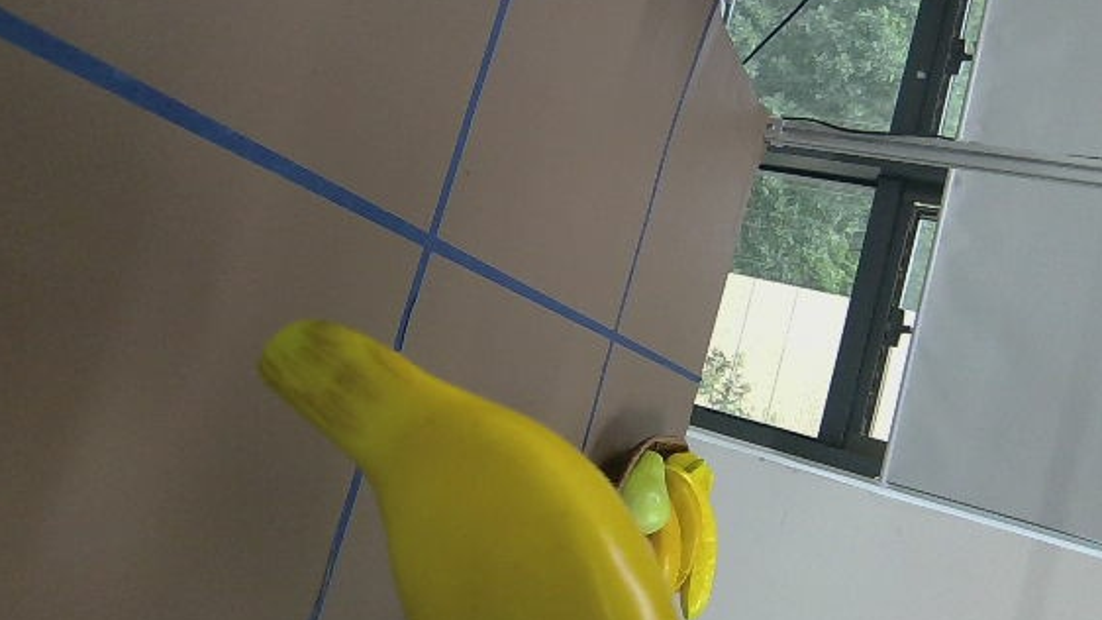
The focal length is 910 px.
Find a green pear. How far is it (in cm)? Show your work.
Pixel: (646, 499)
Opposite edges: (639, 459), (652, 532)
Size in pixels = sqrt((652 - 639)**2 + (532 - 459)**2) = 74 px
True size ~ 7.7 cm
Distance from the camera = focal length * true size / size in pixels = 910 * 7.7 / 74 = 94.7 cm
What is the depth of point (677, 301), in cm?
113.4
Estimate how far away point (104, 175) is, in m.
0.386
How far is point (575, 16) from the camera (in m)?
0.737
